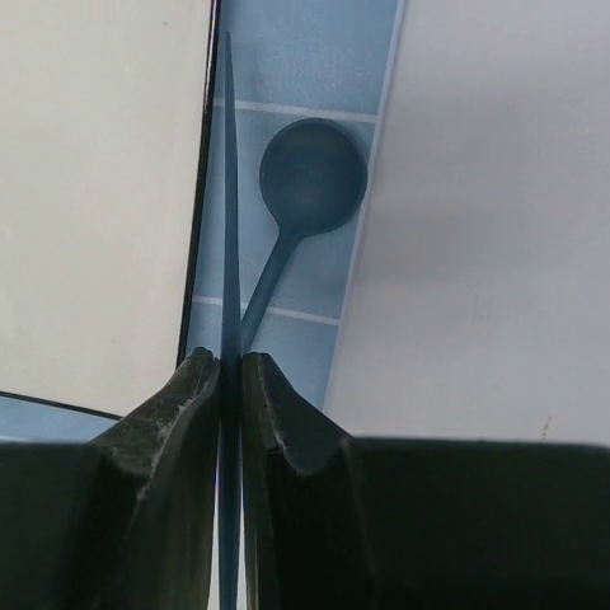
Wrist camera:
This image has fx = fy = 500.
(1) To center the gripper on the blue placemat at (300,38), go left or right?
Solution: Right, no doubt.
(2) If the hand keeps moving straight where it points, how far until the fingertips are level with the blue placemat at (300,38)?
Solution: 112 mm forward.
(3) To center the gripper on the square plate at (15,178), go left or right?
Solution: It's left for the square plate at (15,178).
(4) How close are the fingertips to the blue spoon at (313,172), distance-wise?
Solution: About 87 mm straight-line.
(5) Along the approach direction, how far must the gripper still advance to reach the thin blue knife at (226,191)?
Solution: 77 mm along the approach axis.
